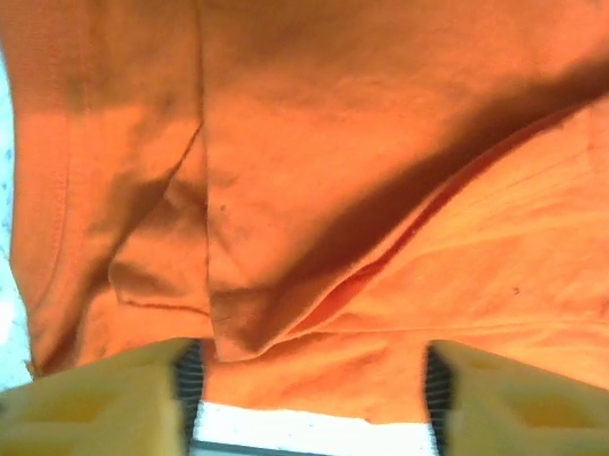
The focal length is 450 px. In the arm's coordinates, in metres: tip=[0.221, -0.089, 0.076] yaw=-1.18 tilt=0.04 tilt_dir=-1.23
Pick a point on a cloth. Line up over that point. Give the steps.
Cloth: pixel (318, 151)
Where the gripper would land: (305, 231)
Offset right in the image ≈ 0.004 m
Offset up in the image ≈ 0.025 m
Image right, in the arm's axes = (cos(yaw), sin(yaw)) = (cos(-1.18), sin(-1.18)) = (0.381, -0.925)
Image up, in the arm's axes = (-sin(yaw), cos(yaw)) = (0.925, 0.381)
Move = offset right * image right + offset up * image up = 0.004 * (0.381, -0.925) + 0.025 * (0.925, 0.381) = (0.025, 0.006) m
Target = tip + move = (0.221, -0.089) + (0.025, 0.006) = (0.246, -0.083) m
Distance to move = sqrt(0.025^2 + 0.006^2) = 0.026 m
Lined up before the move (within 0.02 m)? 0.026 >= 0.02, so no
